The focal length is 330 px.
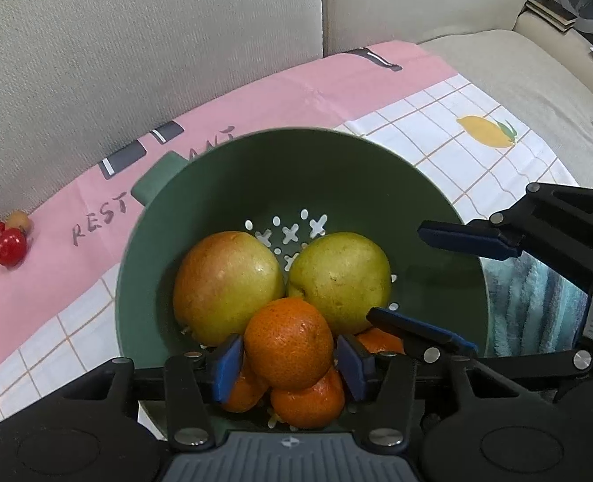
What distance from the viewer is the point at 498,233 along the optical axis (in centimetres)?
13.7

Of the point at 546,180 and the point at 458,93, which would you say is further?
the point at 458,93

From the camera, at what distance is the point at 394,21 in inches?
15.76

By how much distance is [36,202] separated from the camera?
0.245m

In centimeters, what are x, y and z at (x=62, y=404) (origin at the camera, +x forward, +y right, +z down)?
(5.7, -5.6, 3.8)

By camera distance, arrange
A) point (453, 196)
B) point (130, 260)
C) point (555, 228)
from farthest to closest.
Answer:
point (453, 196) > point (130, 260) > point (555, 228)

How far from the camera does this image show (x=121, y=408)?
6.3 centimetres

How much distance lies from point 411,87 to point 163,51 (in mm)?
271

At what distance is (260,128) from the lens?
0.278m

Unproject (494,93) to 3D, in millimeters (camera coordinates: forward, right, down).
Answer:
(376, 281, -214)

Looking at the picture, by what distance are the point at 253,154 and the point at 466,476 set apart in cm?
18.0

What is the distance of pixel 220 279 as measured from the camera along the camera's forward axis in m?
0.172

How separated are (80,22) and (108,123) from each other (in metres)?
0.104

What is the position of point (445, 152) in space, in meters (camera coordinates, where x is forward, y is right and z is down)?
(0.295, 0.146, -0.089)

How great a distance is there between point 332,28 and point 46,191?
1.232 ft

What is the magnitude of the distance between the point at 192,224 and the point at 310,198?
0.085 m

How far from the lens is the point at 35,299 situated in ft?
0.655

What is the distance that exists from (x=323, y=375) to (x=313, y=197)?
13.0 cm

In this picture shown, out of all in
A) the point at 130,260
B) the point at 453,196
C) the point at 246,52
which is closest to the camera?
the point at 130,260

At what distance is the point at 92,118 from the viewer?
245mm

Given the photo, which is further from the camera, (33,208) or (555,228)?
(33,208)

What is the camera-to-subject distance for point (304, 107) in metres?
0.302

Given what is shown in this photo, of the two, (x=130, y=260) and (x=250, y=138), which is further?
(x=250, y=138)
